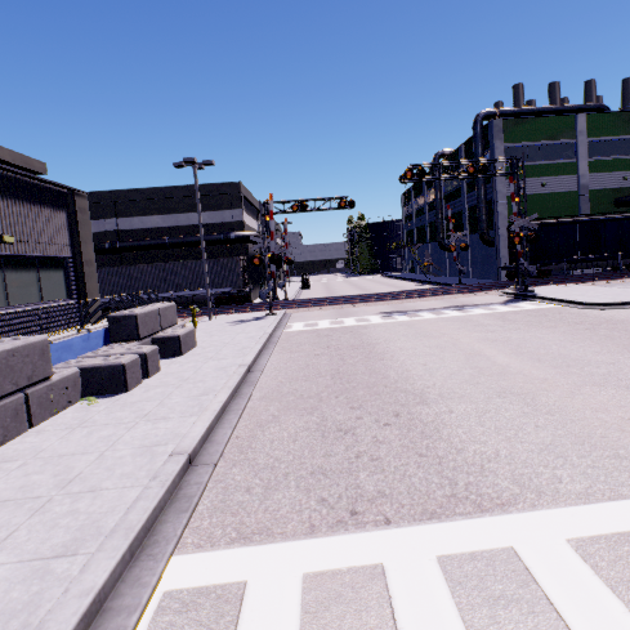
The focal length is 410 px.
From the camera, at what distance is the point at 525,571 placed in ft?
13.3

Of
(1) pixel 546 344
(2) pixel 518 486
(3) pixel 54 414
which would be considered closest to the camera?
(2) pixel 518 486

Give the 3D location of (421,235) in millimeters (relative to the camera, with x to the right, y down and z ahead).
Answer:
(17417, -12936, 64702)

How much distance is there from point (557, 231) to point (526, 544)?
34138 millimetres

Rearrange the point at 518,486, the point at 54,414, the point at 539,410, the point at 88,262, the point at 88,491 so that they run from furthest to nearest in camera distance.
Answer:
the point at 88,262, the point at 54,414, the point at 539,410, the point at 88,491, the point at 518,486

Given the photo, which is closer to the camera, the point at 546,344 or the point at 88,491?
the point at 88,491

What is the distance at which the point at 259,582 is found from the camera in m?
4.39

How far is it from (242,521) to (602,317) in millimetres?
17199

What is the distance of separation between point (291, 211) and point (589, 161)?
28.4 m

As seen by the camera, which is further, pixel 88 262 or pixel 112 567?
pixel 88 262

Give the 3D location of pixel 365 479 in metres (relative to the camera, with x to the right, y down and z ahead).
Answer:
(0.76, 2.38, 6.09)

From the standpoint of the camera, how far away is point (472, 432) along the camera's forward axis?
7.22 m

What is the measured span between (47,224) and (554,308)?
22.0m

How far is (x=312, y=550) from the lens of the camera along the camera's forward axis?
4754 mm

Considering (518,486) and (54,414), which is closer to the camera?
(518,486)

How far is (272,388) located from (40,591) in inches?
280

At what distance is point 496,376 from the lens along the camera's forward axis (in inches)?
400

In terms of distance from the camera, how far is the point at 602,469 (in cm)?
559

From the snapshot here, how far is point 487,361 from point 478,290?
62.7 ft

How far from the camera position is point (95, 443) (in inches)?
312

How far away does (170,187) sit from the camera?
36.8 metres

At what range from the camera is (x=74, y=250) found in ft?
52.1

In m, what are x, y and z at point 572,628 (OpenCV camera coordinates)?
(2.14, 2.58, 3.40)
